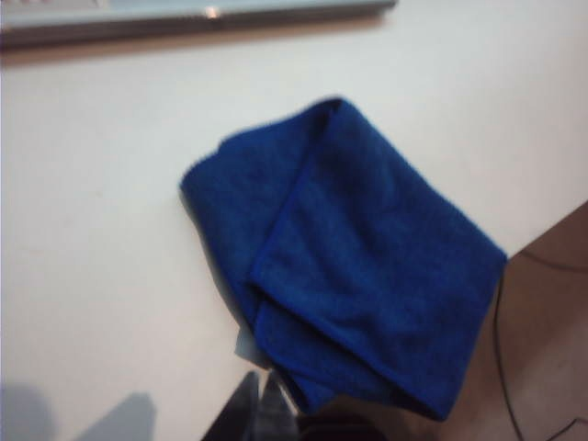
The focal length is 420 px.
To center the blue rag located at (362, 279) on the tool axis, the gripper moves 4.3 centimeters to the right and 6.6 centimeters down.
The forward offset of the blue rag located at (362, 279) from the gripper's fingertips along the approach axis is 12.8 centimeters.
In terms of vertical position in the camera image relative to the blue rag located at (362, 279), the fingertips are further down.
